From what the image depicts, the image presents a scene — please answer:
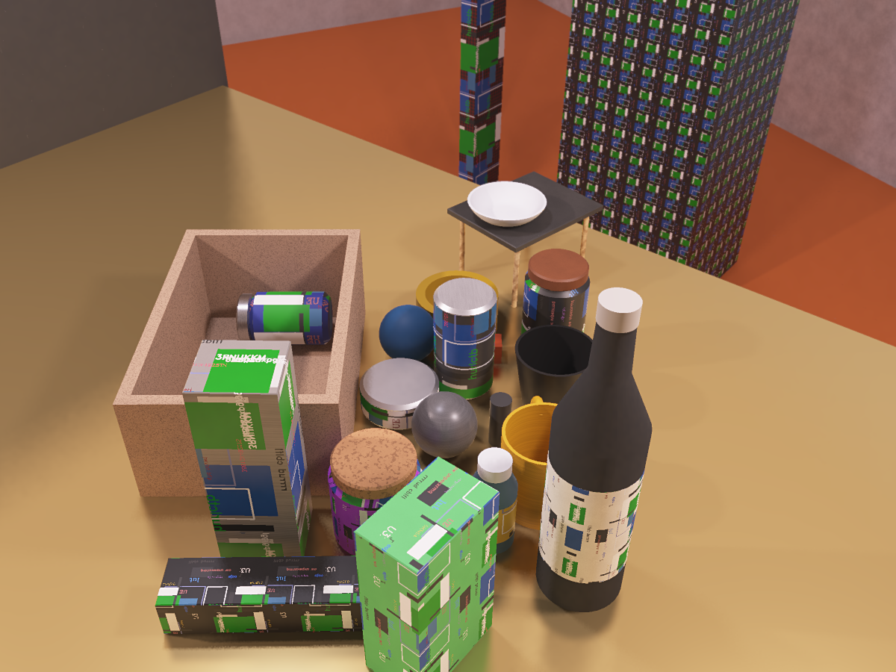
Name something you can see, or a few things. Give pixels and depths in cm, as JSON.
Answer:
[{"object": "bowl", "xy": [506, 203], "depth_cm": 111.7}, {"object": "box", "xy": [428, 571], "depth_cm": 60.5}]

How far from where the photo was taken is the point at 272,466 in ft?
2.375

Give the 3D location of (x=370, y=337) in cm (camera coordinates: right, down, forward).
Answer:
(-9.2, 0.1, 106.6)

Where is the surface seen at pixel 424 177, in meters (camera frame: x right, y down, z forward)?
(-0.037, -0.247, 1.387)

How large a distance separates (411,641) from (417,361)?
38.0cm

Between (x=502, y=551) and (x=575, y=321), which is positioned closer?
(x=502, y=551)

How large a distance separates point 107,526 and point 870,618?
68.6 centimetres

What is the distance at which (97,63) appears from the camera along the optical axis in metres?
1.459

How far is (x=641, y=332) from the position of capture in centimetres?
107.6

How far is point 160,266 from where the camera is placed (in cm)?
118.4

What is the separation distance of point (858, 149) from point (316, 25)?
243.4 cm

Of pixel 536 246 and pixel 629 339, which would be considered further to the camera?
pixel 536 246

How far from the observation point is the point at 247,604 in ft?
2.367

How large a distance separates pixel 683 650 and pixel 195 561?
41.4 cm

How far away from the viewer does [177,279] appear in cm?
94.7

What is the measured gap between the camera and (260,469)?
0.726m

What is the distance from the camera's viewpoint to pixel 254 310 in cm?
100.8
